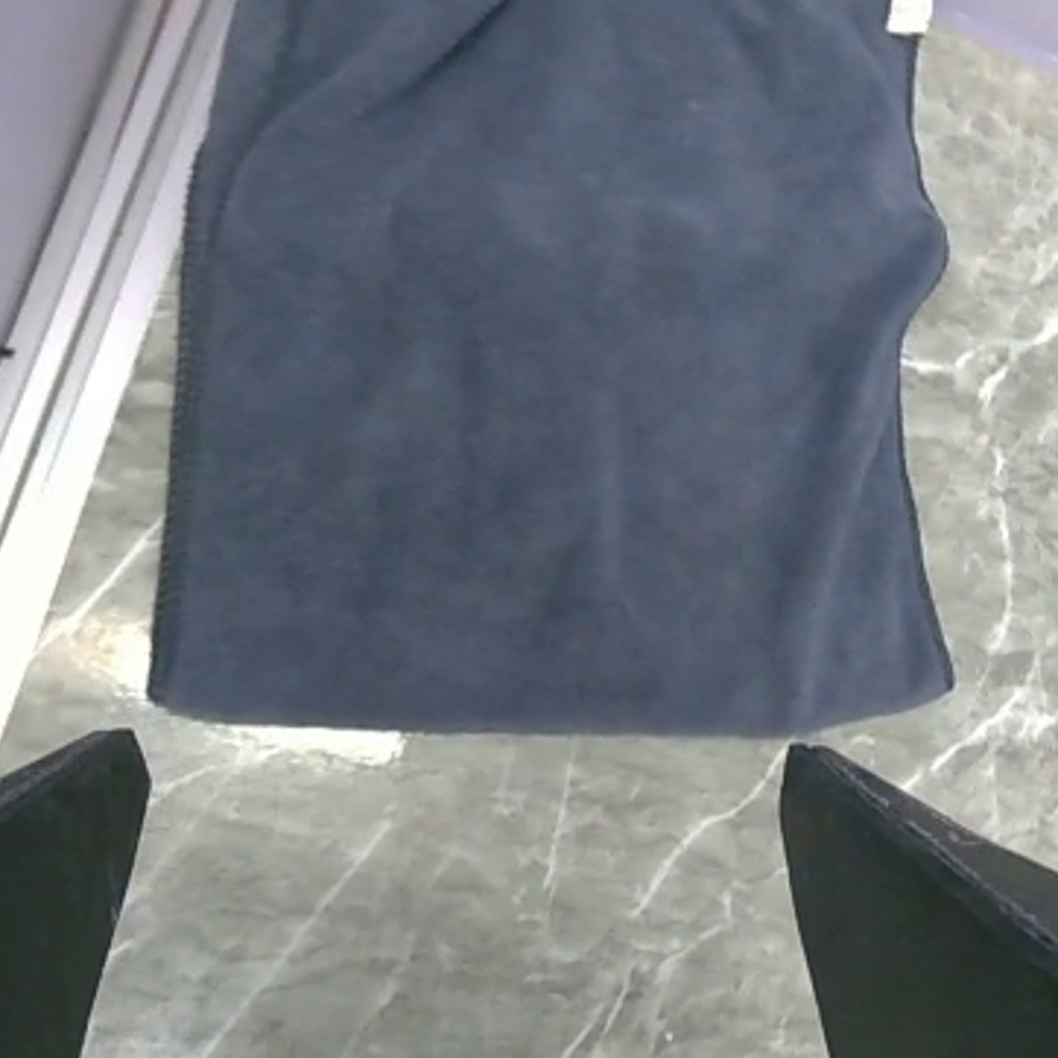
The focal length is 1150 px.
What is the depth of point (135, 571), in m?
0.389
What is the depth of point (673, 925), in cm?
41.0
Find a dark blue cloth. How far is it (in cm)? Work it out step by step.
Pixel: (562, 255)
Edge pixels: (182, 328), (904, 328)
Size in pixels = 904 - 182 = 722 px
Actual size ≈ 27.4 cm
Depth = focal length × actual size / size in pixels = 1150 × 27.4 / 722 = 43.6 cm
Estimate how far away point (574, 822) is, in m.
0.408
